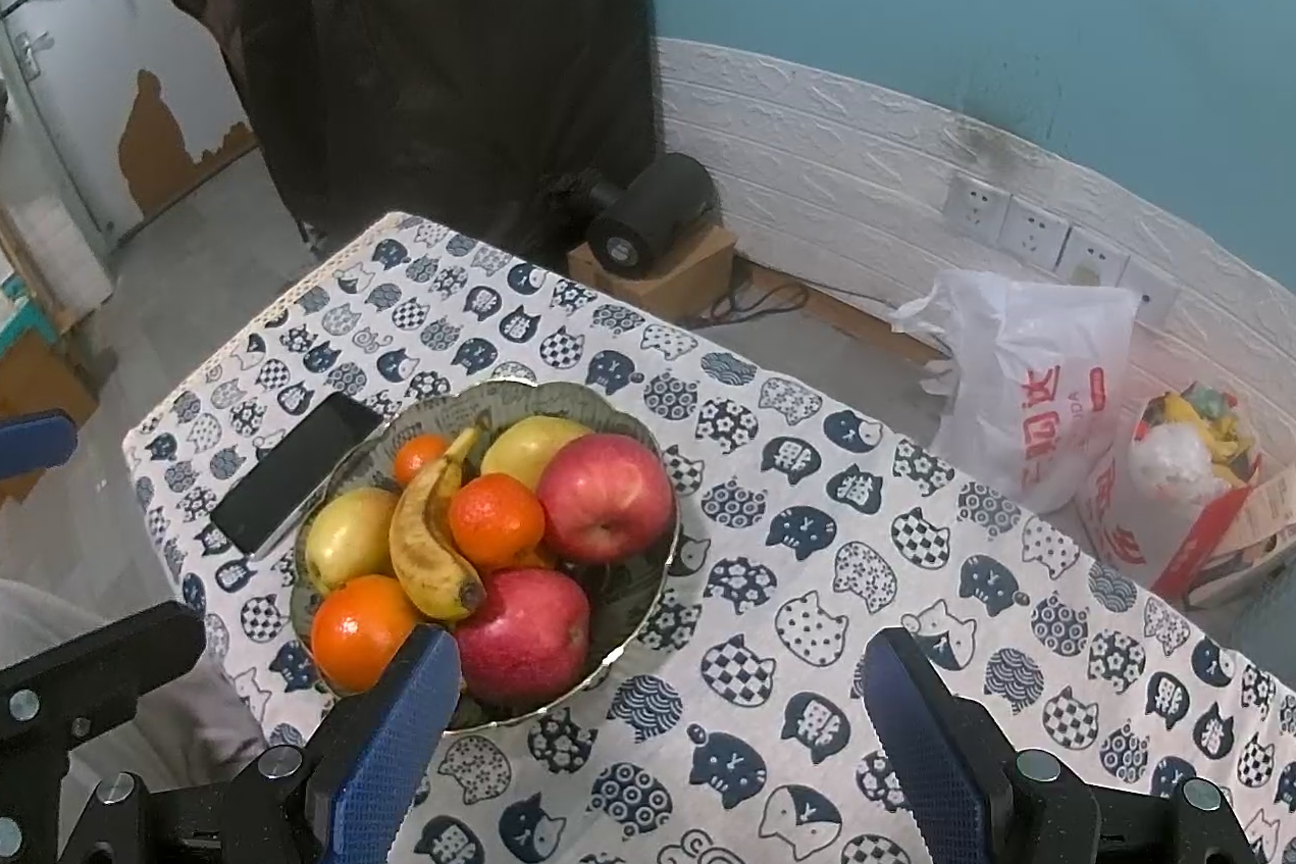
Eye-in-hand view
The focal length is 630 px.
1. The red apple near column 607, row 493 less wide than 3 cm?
no
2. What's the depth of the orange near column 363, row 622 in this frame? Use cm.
about 28.7 cm
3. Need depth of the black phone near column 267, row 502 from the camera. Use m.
about 0.417 m
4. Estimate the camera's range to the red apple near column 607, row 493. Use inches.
about 12.3 in
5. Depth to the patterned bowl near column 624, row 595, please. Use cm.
about 33.4 cm
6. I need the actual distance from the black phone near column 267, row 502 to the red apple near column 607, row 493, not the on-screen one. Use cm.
about 29.5 cm
